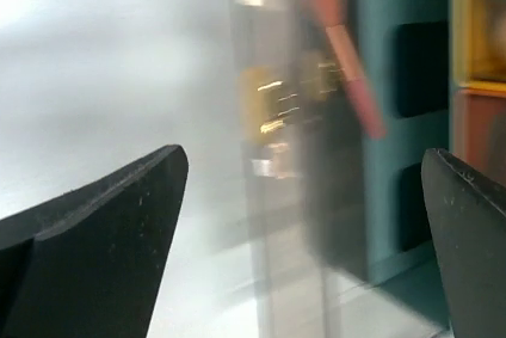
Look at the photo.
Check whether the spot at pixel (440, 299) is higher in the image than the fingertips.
no
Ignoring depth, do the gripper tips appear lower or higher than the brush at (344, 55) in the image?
lower
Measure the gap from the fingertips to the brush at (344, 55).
6.3 in
